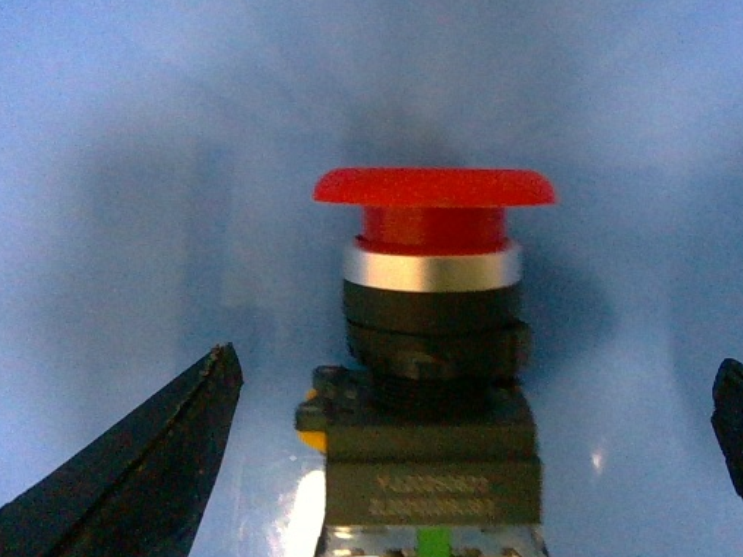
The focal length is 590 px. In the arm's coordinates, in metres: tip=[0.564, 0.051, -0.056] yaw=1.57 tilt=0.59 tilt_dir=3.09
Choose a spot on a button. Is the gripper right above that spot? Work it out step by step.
Button: at (433, 355)
Where the gripper would land: (464, 353)
Offset right in the picture ≈ -0.006 m
Offset up in the picture ≈ 0.001 m
Picture right, in the arm's axes = (cos(yaw), sin(yaw)) = (cos(1.57), sin(1.57)) = (0.001, 1.000)
Picture up, in the arm's axes = (-sin(yaw), cos(yaw)) = (-1.000, 0.001)
Move = offset right · picture right + offset up · picture up = -0.006 · (0.001, 1.000) + 0.001 · (-1.000, 0.001) = (-0.001, -0.006) m
Goal = tip + move = (0.564, 0.051) + (-0.001, -0.006) = (0.563, 0.045) m
Length of the move = √((-0.001)² + (-0.006)²) = 0.006 m
Lined up (within 0.02 m)? 0.006 < 0.02, so yes
